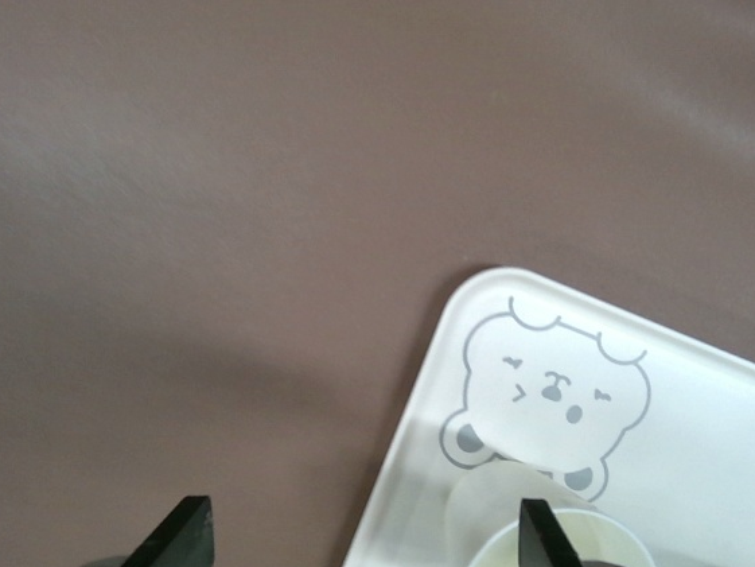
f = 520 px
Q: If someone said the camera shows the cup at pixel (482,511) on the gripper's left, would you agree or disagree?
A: disagree
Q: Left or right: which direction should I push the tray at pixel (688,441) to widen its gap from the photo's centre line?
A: right
